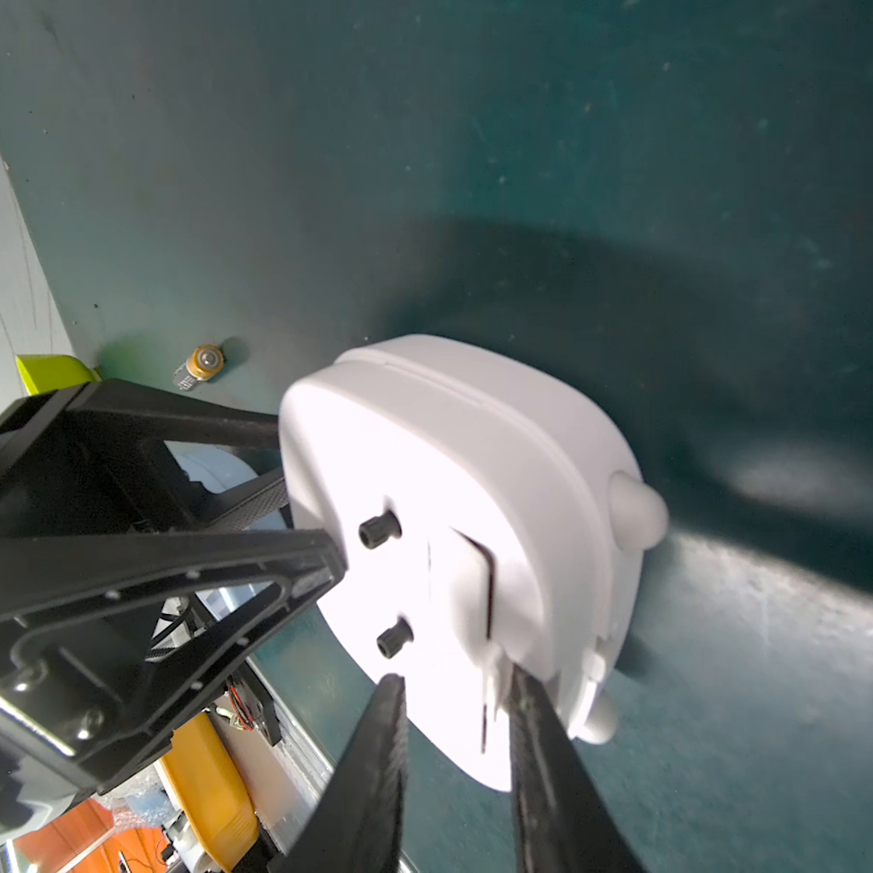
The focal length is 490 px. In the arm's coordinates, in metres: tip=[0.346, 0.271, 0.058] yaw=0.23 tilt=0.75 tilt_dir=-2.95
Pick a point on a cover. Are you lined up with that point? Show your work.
Cover: at (462, 590)
Where the gripper would land if lowered straight down: (489, 664)
Offset right in the picture ≈ -0.008 m
Offset up in the picture ≈ 0.015 m
Picture right, in the arm's axes = (cos(yaw), sin(yaw)) = (cos(0.23), sin(0.23)) = (0.974, 0.228)
Picture up, in the arm's axes = (-sin(yaw), cos(yaw)) = (-0.228, 0.974)
Move = offset right · picture right + offset up · picture up = -0.008 · (0.974, 0.228) + 0.015 · (-0.228, 0.974) = (-0.011, 0.013) m
Target = tip + move = (0.346, 0.271) + (-0.011, 0.013) = (0.335, 0.284) m
Distance to move = √((-0.011)² + 0.013²) = 0.017 m
Lined up (within 0.02 m)? 0.017 < 0.02, so yes
